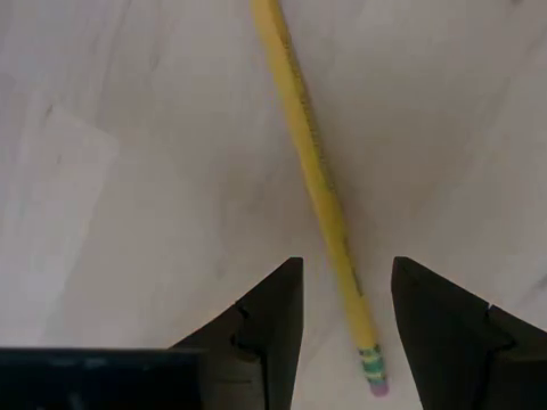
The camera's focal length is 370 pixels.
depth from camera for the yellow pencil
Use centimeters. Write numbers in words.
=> Twelve centimetres.
